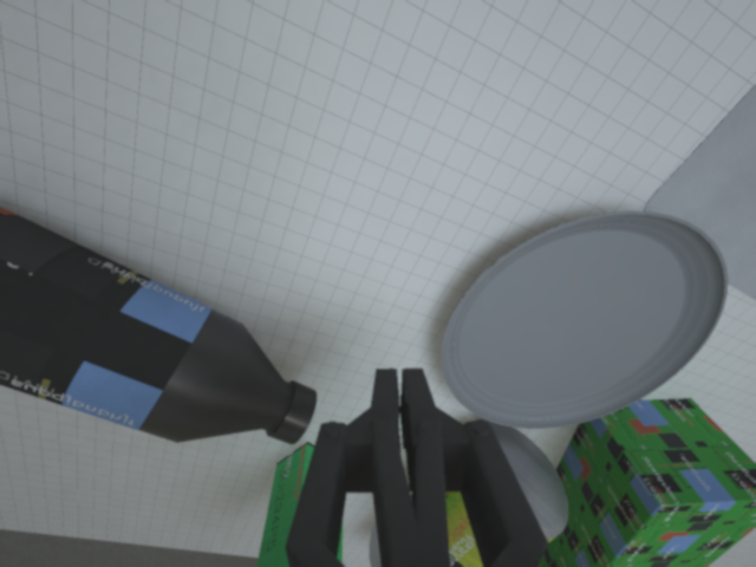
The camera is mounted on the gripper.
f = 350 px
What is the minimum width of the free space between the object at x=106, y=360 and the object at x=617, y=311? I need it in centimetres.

7.1

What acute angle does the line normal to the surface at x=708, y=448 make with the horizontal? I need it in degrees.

0

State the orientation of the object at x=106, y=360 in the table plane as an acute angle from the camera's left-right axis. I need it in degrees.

37

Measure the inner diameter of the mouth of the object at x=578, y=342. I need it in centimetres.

15.0

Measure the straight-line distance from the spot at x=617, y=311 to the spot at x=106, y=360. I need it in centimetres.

24.5

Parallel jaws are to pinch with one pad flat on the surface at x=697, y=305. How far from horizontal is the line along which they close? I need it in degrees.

58

